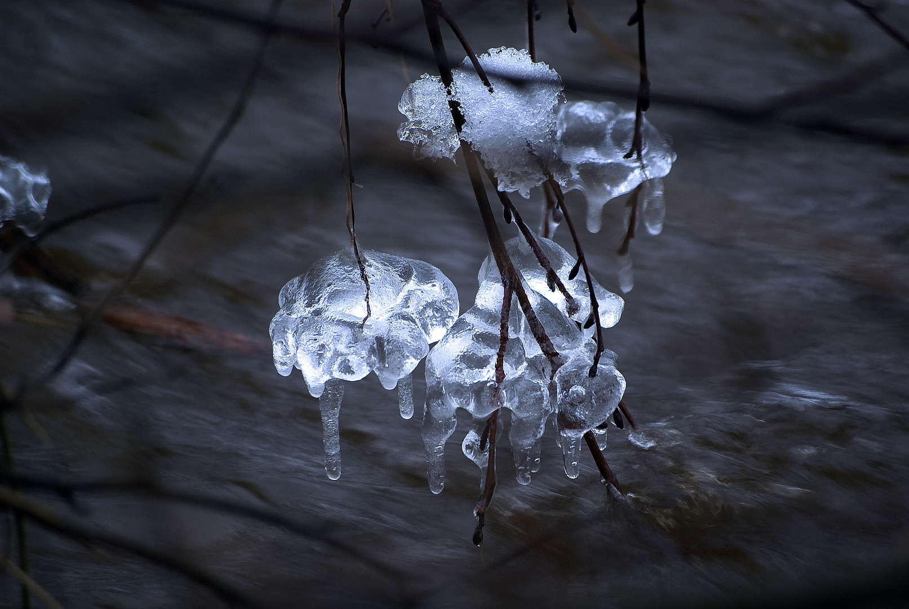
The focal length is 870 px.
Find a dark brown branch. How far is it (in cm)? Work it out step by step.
Location: (585, 272)
Edges: (558, 182), (594, 375)
Size in pixels = √((594 − 558)² + (375 − 182)²) = 196 px
Actual size ≈ 6.9 cm
Distance from the camera = focal length × actual size / size in pixels = 870 × 6.9 / 196 = 30.6 cm
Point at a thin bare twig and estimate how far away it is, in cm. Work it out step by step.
Location: (631, 220)
Edges: (624, 255), (642, 182)
Size in pixels = √((642 − 624)² + (255 − 182)²) = 75 px
Actual size ≈ 3.1 cm
Distance from the camera = focal length × actual size / size in pixels = 870 × 3.1 / 75 = 36.0 cm
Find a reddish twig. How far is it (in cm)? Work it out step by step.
Location: (601, 461)
Edges: (585, 433), (619, 491)
Size in pixels = √((619 − 585)² + (491 − 433)²) = 67 px
Actual size ≈ 2.6 cm
Distance from the camera = focal length × actual size / size in pixels = 870 × 2.6 / 67 = 33.8 cm
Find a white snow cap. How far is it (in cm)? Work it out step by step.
Location: (493, 117)
Edges: (402, 97), (554, 132)
Size in pixels = √((554 − 402)² + (132 − 97)²) = 156 px
Actual size ≈ 6.3 cm
Distance from the camera = focal length × actual size / size in pixels = 870 × 6.3 / 156 = 35.1 cm
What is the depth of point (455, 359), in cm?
33.9
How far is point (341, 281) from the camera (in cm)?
35.5
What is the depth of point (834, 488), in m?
0.49
